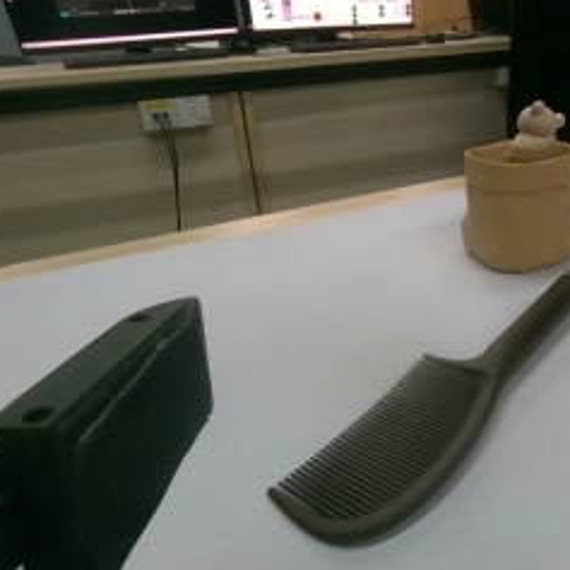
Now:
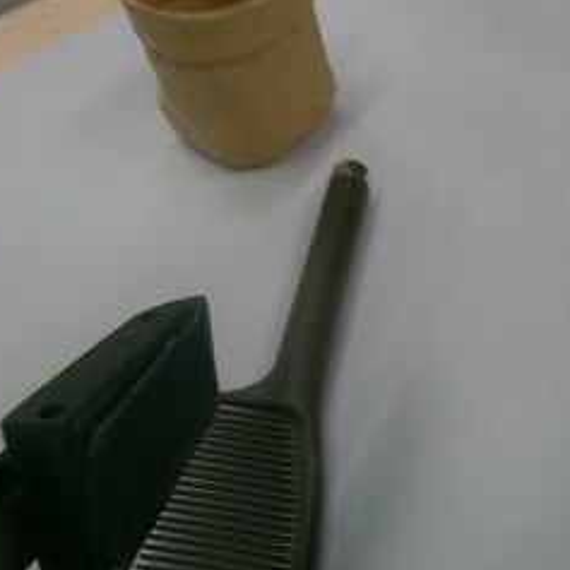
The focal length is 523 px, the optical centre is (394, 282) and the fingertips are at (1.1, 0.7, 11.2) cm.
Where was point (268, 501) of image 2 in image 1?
[445, 421]
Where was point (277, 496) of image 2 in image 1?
[452, 421]
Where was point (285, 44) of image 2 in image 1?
[552, 193]
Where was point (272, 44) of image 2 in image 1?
[544, 190]
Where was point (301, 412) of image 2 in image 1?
[491, 377]
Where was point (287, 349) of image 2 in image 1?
[495, 346]
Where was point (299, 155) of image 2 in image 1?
[543, 273]
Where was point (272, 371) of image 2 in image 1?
[481, 355]
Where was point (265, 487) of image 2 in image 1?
[447, 414]
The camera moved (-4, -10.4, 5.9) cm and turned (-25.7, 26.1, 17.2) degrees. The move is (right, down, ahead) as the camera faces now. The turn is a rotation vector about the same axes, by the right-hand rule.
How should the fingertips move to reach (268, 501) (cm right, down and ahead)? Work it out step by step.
In image 1: (445, 421)
Lens distortion: small
Without the rotation = (445, 421) rotated by (25.7, -26.1, -17.2) degrees = (203, 198)
Parallax in y = 198 - 501 = -303 px
Pixels from centre = 198 - 282 = -84 px
Depth = (focal length × move down - pixels from centre × move ahead) / parallax = (523 × (-10.4) - (-84) × 5.9) / (-303) = (-5439.2 - (-495.6)) / (-303) = -4943.6 / (-303) = 16.3 cm
Right of the camera = (x - centre x) × depth / focal length = (268 - 394) × 16.3 / 523 = -3.9 cm
Down from the camera = (y - centre y) × depth / focal length = (501 - 282) × 16.3 / 523 = 6.8 cm
Offset = (right, down, depth) - fingertips = (-3.9, 6.8, 16.3) - (1.1, 0.7, 11.2) = (-5.0, 6.1, 5.1) cm
Between the fingers? no
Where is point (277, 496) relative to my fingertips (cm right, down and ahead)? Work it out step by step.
In image 1: (452, 421)
Lens distortion: small
Without the rotation = (452, 421) rotated by (25.7, -26.1, -17.2) degrees = (210, 196)
Parallax in y = 196 - 496 = -300 px
Pixels from centre = 196 - 282 = -86 px
Depth = (focal length × move down - pixels from centre × move ahead) / parallax = (523 × (-10.4) - (-86) × 5.9) / (-300) = (-5439.2 - (-507.4)) / (-300) = -4931.8 / (-300) = 16.4 cm
Right of the camera = (x - centre x) × depth / focal length = (277 - 394) × 16.4 / 523 = -3.7 cm
Down from the camera = (y - centre y) × depth / focal length = (496 - 282) × 16.4 / 523 = 6.7 cm
Offset = (right, down, depth) - fingertips = (-3.7, 6.7, 16.4) - (1.1, 0.7, 11.2) = (-4.8, 6.0, 5.2) cm
Between the fingers? no
